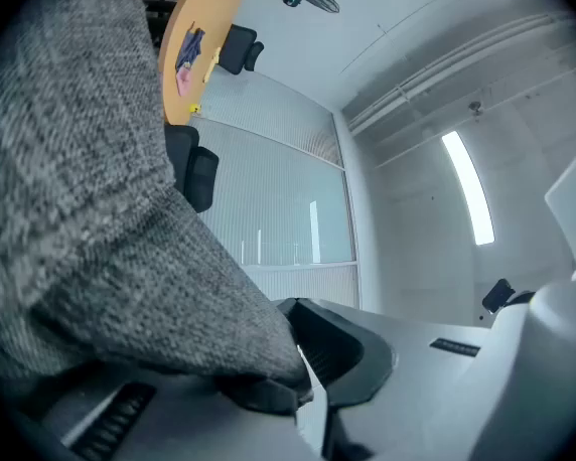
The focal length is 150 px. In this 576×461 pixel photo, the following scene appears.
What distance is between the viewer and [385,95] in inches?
53.45

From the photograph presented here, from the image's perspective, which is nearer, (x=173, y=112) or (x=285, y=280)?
(x=173, y=112)

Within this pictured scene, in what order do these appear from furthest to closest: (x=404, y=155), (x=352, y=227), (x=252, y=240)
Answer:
1. (x=404, y=155)
2. (x=352, y=227)
3. (x=252, y=240)

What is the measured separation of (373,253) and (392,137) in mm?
1851

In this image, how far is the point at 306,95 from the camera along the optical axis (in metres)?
1.657

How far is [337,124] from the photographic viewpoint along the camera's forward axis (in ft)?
6.066

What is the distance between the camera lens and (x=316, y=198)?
1392 mm

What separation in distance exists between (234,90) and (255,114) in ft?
1.187

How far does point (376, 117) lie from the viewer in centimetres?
158.0

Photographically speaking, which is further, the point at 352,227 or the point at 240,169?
the point at 352,227

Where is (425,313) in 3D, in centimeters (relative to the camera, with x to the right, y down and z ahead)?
(186.4, 118.1, 150.0)

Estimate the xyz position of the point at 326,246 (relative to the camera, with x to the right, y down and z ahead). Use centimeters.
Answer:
(35.5, 14.5, 136.3)

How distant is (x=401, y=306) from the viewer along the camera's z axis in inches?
70.14

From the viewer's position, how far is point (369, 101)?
5.730ft

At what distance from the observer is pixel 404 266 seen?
1832 millimetres

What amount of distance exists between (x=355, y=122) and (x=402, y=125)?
0.772 meters

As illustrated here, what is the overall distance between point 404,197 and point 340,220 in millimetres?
1310

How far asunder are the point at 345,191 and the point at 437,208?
134.5cm

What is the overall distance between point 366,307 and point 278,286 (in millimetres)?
1137

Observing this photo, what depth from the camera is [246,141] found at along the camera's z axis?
1.106m

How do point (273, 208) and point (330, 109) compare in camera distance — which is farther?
point (330, 109)

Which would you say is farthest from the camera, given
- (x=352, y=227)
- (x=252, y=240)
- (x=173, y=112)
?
(x=352, y=227)

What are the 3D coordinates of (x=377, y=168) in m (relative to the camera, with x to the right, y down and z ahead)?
(1.401, -0.970, 2.057)
